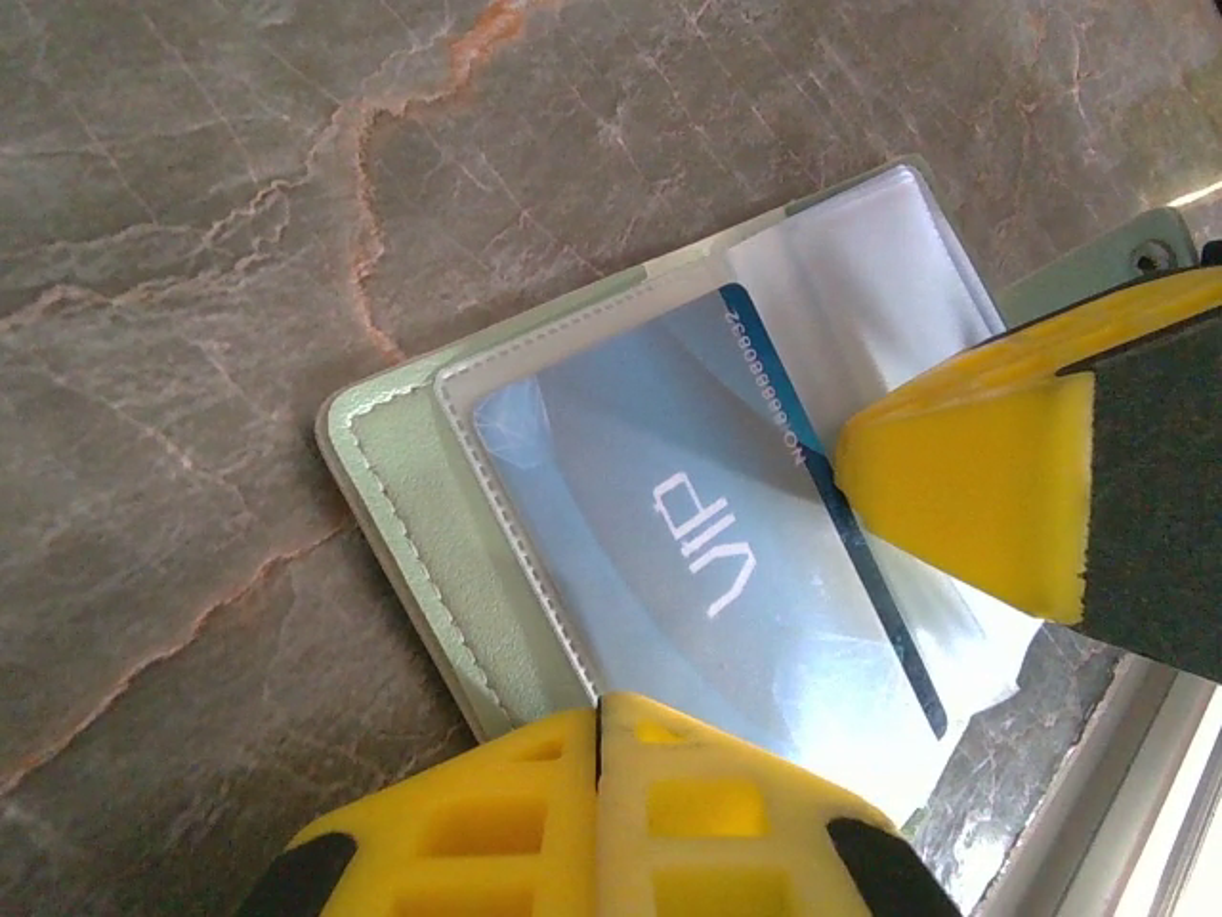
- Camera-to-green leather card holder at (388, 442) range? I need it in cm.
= 9.1
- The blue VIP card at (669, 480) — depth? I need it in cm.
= 11.0
